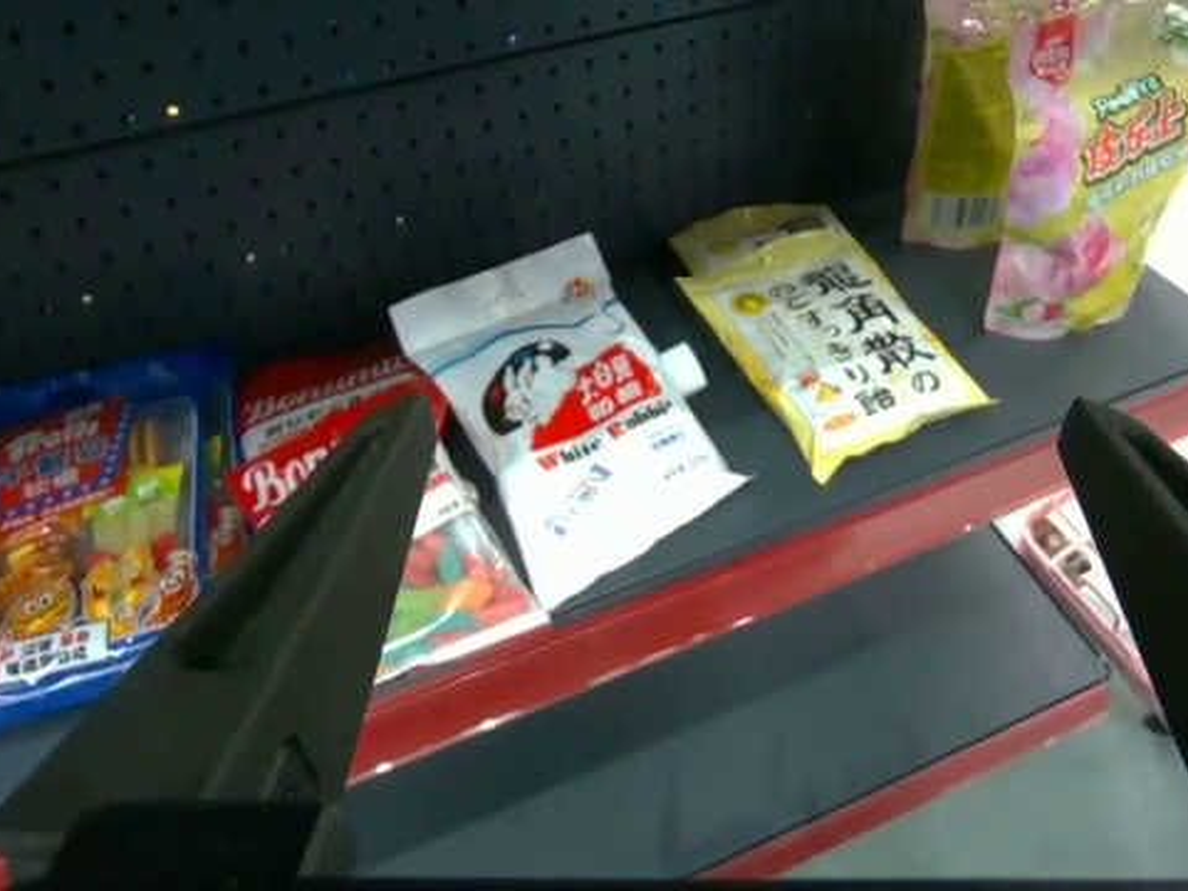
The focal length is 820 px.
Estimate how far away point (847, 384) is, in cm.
50.5
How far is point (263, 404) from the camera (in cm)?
52.8
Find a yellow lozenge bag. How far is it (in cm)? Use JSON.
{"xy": [845, 360], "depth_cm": 51.6}
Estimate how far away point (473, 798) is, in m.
0.745
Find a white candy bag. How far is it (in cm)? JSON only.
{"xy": [525, 337], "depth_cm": 50.1}
